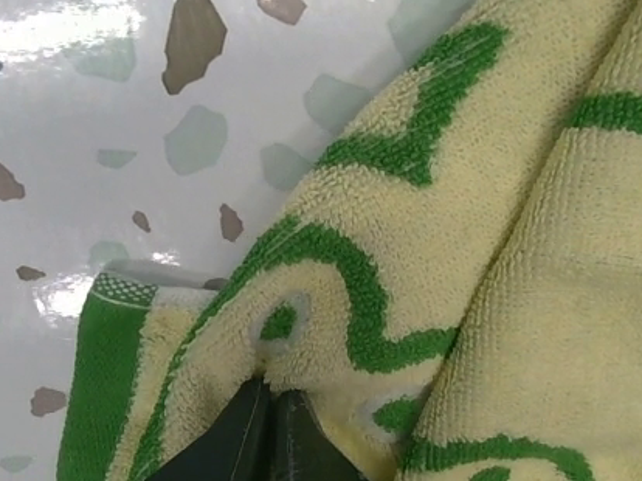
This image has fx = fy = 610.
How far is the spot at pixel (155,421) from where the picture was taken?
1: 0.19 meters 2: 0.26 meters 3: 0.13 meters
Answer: 3
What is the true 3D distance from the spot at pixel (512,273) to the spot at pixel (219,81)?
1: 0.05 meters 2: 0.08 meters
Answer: 2
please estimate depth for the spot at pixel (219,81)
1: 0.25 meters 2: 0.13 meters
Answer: 2
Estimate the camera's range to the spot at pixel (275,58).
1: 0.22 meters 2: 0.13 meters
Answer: 2
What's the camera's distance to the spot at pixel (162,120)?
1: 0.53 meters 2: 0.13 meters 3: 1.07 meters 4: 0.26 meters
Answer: 2
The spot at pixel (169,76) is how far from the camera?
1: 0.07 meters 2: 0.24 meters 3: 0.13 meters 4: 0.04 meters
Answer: 3
